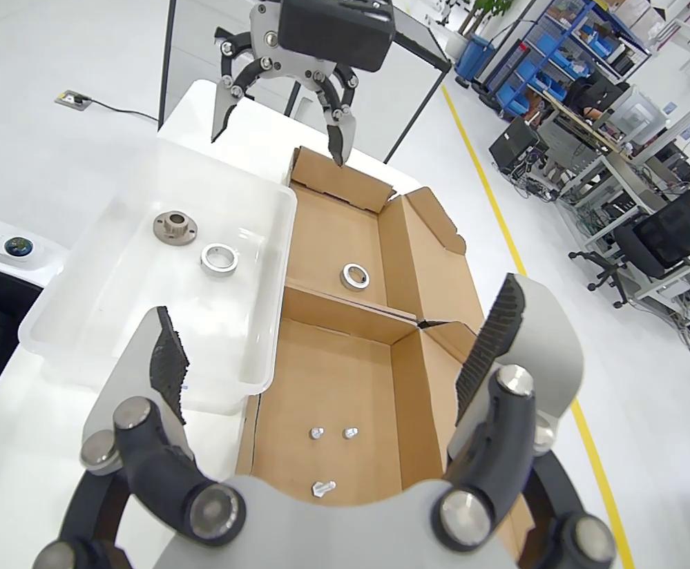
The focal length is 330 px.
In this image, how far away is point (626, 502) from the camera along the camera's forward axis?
1606 millimetres

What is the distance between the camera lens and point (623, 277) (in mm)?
3294

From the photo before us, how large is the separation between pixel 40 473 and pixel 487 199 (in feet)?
10.782

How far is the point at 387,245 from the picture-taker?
649mm

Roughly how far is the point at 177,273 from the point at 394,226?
0.402 meters

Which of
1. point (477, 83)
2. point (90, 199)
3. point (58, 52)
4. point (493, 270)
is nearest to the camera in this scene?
point (90, 199)

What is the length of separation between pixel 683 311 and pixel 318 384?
4.785 m

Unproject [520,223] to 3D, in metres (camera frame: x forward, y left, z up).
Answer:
(3.030, -1.601, 0.563)

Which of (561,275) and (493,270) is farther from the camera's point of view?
(561,275)

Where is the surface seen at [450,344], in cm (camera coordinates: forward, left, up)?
(51.1, -15.9, -9.3)

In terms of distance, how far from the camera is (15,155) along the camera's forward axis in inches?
44.13

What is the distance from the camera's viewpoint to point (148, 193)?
1.459 feet

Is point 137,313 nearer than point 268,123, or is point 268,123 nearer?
point 137,313

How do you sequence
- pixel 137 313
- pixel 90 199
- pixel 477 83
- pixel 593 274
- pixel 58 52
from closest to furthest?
1. pixel 137 313
2. pixel 90 199
3. pixel 58 52
4. pixel 593 274
5. pixel 477 83

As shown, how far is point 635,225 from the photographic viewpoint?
2.912 metres

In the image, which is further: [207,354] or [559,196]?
[559,196]

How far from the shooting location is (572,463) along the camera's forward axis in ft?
5.331

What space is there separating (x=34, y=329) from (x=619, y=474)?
2.485 m

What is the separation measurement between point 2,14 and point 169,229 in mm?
2308

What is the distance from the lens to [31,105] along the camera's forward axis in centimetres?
127.6

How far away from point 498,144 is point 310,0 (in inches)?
165.30

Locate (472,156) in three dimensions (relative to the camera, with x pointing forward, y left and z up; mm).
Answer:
(3503, -1335, 1363)

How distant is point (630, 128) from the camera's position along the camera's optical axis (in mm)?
3640
